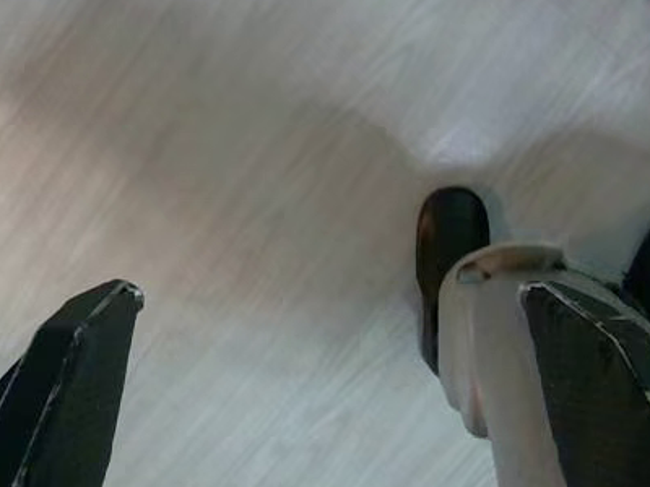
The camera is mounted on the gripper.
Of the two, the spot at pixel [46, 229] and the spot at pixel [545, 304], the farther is the spot at pixel [46, 229].
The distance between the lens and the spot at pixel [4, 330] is 65 cm.
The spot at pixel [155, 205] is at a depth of 63 cm.
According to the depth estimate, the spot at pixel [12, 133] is 62 cm from the camera.
